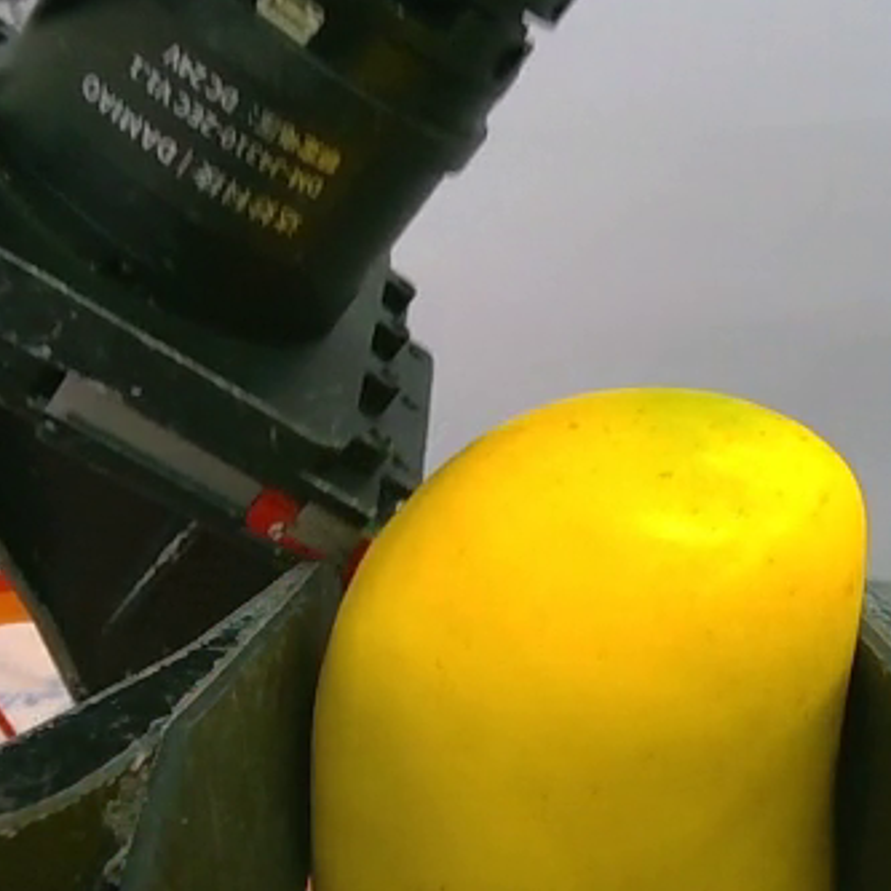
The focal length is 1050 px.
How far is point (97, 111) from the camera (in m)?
0.12
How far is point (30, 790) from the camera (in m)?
0.07
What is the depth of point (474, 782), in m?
0.10
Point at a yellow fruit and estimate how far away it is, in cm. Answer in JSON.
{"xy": [581, 694], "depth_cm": 9.9}
